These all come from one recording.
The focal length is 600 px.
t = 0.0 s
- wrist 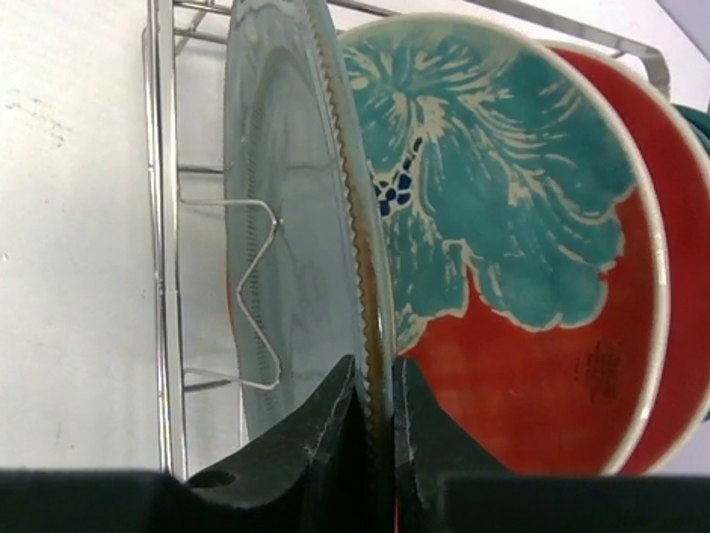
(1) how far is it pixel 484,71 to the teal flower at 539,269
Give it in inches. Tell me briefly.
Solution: Estimated: 2.9 inches.
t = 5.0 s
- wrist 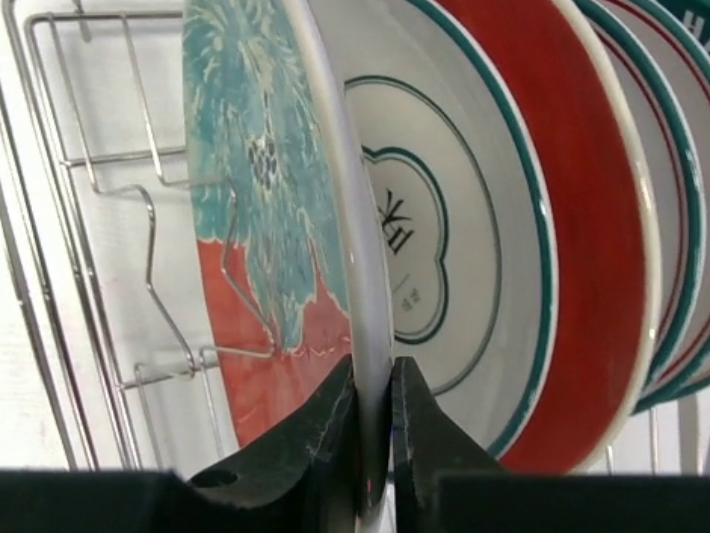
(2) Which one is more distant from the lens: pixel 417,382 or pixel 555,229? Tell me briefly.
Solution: Pixel 555,229 is farther.
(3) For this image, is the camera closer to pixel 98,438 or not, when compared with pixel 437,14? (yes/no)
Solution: No
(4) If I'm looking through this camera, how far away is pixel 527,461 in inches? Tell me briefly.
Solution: I'd say 7.4 inches.
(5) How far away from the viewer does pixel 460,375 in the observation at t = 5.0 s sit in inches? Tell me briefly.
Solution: 8.4 inches.
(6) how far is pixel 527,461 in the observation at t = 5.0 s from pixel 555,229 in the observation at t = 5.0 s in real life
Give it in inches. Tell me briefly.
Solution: Close to 3.1 inches.
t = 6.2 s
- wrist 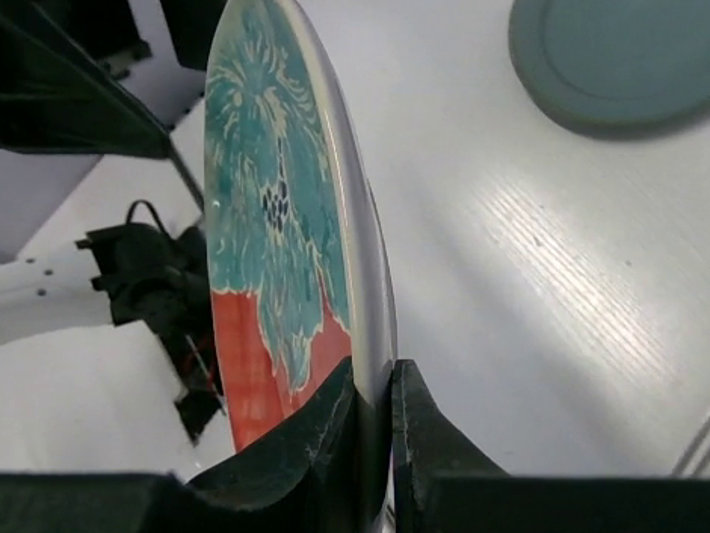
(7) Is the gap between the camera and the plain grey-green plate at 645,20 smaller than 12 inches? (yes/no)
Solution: No
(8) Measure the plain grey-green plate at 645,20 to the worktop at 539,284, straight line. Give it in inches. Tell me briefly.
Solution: ~9.3 inches
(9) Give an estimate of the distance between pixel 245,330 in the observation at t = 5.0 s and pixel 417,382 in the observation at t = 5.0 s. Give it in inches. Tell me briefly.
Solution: It comes to 6.6 inches.
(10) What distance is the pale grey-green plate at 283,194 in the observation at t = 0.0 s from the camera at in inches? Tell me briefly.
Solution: Approximately 8.7 inches.
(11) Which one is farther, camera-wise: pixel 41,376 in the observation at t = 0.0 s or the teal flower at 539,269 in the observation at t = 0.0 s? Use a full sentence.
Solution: That would be pixel 41,376 in the observation at t = 0.0 s.
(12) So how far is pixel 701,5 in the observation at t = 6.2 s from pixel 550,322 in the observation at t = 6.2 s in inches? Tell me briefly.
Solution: About 11.2 inches, straight-line.
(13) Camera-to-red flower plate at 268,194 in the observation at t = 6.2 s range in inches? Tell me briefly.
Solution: Close to 9.5 inches.
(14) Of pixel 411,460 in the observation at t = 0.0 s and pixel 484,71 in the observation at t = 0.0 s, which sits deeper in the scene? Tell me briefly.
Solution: Pixel 484,71 in the observation at t = 0.0 s, I'd say.
